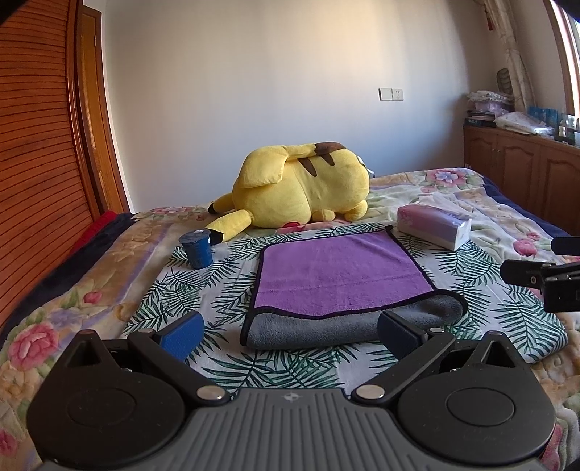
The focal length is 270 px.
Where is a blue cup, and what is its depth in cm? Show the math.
Location: (197, 248)
Edges: (193, 230), (202, 268)
Apparent size = sqrt((202 - 193)**2 + (268 - 230)**2) = 39 px
Physical size ~ 8.2 cm
Depth = focal length * physical size / apparent size = 270 * 8.2 / 39 = 56.8 cm
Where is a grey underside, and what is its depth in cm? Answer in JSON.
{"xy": [326, 328], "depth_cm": 32.4}
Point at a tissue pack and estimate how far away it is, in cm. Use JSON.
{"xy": [433, 225], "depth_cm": 50.4}
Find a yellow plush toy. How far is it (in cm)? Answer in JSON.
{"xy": [301, 188], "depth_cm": 71.5}
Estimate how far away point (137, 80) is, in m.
1.35
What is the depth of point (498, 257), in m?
0.47
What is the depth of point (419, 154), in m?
1.67
